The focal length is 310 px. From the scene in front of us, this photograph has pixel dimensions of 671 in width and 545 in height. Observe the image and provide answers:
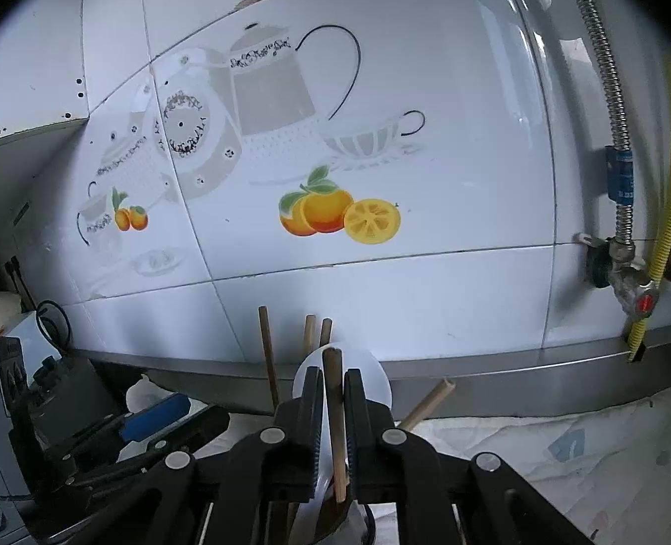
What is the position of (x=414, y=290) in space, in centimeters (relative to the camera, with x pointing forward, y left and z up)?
(26.3, -6.9, -1.5)

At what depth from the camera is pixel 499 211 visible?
21.7 centimetres

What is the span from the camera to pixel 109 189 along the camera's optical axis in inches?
11.47

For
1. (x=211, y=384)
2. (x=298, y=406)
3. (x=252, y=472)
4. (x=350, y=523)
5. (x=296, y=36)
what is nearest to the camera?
(x=252, y=472)

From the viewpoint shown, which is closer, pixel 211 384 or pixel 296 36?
pixel 296 36

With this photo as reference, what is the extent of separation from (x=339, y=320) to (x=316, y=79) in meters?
0.217

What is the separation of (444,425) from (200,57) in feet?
1.419

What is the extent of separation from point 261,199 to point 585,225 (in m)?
0.288

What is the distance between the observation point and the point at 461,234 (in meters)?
0.233

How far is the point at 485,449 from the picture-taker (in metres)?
0.250

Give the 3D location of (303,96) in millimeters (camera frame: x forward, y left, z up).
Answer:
(213, 24, 140)

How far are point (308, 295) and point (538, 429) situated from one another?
0.281 metres

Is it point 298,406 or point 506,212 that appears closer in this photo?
point 298,406

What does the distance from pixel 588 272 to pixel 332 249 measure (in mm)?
240

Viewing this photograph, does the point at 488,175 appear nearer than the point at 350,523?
No

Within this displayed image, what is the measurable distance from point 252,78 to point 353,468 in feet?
0.884

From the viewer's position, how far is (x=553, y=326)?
0.242m

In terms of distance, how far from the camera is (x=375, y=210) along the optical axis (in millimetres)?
242

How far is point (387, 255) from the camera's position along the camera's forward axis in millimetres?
256

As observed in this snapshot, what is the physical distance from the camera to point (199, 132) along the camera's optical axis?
242mm

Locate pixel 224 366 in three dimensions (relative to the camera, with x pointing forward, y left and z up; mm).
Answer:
(350, 138, -115)

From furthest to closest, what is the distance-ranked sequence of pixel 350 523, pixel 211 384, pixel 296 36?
pixel 211 384
pixel 296 36
pixel 350 523

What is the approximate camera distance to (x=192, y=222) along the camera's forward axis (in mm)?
285
